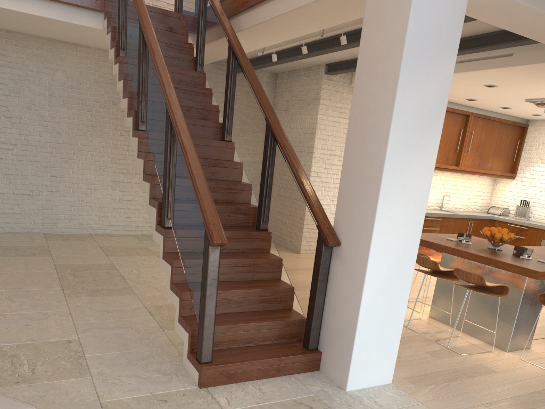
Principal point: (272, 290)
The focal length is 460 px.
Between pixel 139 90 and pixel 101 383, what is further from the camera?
pixel 139 90

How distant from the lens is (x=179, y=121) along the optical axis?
3.49 meters

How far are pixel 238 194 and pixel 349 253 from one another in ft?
5.46

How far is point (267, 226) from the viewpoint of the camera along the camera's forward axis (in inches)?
166

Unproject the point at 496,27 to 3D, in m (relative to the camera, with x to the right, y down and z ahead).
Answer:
(2.22, -2.61, 4.59)

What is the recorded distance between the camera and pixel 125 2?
15.9ft

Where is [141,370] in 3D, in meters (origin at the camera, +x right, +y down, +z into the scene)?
(-0.95, 0.58, 3.37)

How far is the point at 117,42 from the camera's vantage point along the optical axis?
201 inches

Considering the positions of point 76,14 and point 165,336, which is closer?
point 165,336

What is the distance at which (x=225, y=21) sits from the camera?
483 cm

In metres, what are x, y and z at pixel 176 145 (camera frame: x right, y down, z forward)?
(-0.74, -1.12, 3.58)

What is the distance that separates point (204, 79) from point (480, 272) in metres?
3.82

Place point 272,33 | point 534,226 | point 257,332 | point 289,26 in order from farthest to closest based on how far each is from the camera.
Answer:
point 534,226 → point 272,33 → point 289,26 → point 257,332

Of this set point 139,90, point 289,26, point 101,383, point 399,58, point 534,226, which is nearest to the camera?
point 399,58

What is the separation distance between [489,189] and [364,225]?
8.01 meters

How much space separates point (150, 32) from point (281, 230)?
2.11m

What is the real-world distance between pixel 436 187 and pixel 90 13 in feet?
21.6

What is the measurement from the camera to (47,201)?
24.1 ft

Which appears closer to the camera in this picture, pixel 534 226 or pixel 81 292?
pixel 81 292

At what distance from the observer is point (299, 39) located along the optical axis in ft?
19.5

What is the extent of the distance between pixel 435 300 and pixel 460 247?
2.85ft

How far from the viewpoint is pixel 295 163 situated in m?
3.75

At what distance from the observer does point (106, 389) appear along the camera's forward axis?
3.06 metres
